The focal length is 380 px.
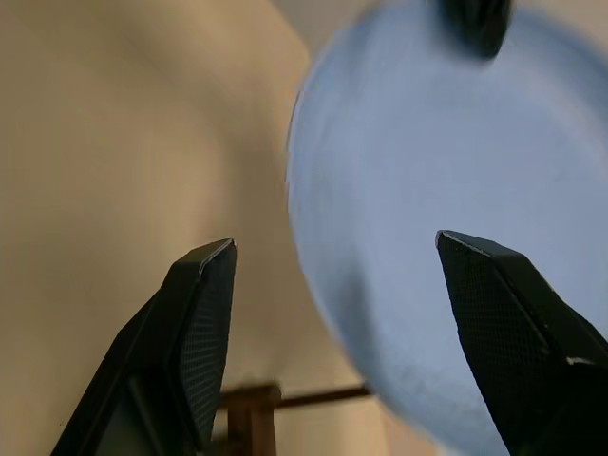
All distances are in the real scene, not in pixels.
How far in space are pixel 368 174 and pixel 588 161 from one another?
0.384 ft

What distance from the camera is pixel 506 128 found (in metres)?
0.180

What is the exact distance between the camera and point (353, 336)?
11.5 cm

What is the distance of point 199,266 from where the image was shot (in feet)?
0.250

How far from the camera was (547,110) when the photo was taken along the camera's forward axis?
18.3cm

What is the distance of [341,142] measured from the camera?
141mm

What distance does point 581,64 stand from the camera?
0.177 m

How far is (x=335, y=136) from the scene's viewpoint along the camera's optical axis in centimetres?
14.0

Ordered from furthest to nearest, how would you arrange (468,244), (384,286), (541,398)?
(384,286) → (468,244) → (541,398)

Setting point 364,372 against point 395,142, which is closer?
point 364,372

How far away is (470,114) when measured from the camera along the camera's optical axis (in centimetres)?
17.5

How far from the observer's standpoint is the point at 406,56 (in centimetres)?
16.1

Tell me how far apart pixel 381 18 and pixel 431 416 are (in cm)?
14.7

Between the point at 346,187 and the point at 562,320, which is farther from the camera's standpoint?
the point at 346,187

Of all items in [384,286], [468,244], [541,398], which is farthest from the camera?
[384,286]

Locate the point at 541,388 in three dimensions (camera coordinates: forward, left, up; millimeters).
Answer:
(62, -40, -27)

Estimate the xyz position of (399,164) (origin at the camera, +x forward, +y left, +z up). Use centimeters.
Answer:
(15.5, -4.2, 2.6)

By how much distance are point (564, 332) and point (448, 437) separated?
70 millimetres

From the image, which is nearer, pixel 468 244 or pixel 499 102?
pixel 468 244

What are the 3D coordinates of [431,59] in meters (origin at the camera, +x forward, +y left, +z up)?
(0.166, -0.059, 0.075)

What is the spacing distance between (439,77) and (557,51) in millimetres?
62

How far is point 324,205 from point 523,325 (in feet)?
0.240

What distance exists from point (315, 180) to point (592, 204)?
0.459 ft
